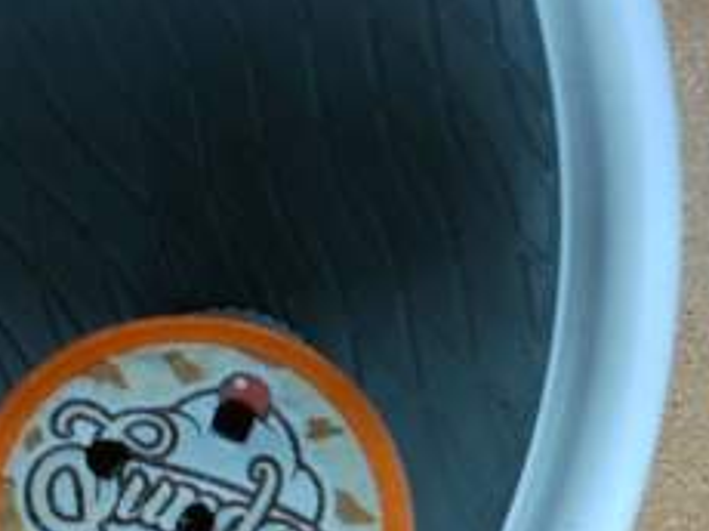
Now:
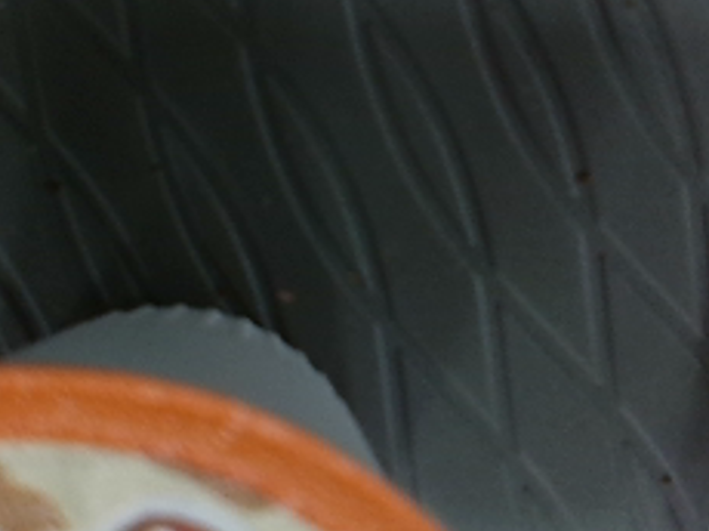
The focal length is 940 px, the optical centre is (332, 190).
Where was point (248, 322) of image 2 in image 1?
[269, 316]
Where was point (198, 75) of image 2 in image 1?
[242, 182]
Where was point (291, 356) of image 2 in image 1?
[293, 336]
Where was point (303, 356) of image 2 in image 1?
[300, 335]
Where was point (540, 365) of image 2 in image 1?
[433, 341]
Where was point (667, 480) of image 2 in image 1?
[507, 405]
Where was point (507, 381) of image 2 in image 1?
[414, 350]
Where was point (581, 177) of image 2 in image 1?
[453, 235]
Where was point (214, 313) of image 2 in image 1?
[251, 311]
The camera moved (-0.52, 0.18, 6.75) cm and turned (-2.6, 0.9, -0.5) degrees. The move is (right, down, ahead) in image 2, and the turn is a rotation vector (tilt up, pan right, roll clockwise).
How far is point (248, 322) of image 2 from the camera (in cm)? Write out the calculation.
Same point in image 1: (269, 316)
Lens distortion: small
Without the rotation = (269, 316) rotated by (2.6, -0.9, 0.5) degrees = (254, 272)
Parallax in y = 272 - 322 = -50 px
Pixels from centre = 272 - 190 = 82 px
Depth = (focal length * move down - pixels from centre * move ahead) / parallax = (940 * 0.18 - 82 * 6.75) / (-50) = (169.2 - 553.5) / (-50) = -384.3 / (-50) = 7.7 cm
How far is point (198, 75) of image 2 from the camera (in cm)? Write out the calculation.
Same point in image 1: (242, 182)
Lens distortion: small
Without the rotation = (242, 182) rotated by (2.6, -0.9, 0.5) degrees = (227, 138)
Parallax in y = 138 - 75 = 63 px
Pixels from centre = 138 - 190 = -52 px
Depth = (focal length * move down - pixels from centre * move ahead) / parallax = (940 * 0.18 - (-52) * 6.75) / 63 = (169.2 - (-351)) / 63 = 520.2 / 63 = 8.3 cm
